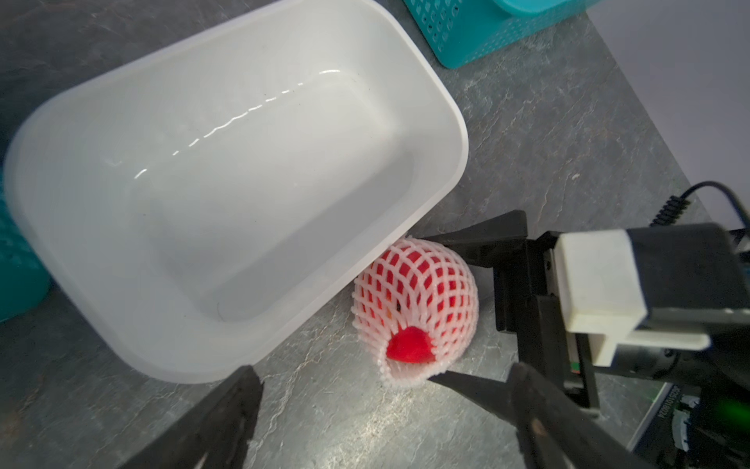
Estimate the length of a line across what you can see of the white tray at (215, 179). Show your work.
Physical size ≈ 16.8 cm
Edges: (155, 53), (332, 295)
Size in pixels = √((332 − 155)² + (295 − 53)²) = 300 px
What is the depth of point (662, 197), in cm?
35.1
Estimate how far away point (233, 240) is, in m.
0.201
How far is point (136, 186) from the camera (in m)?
0.189
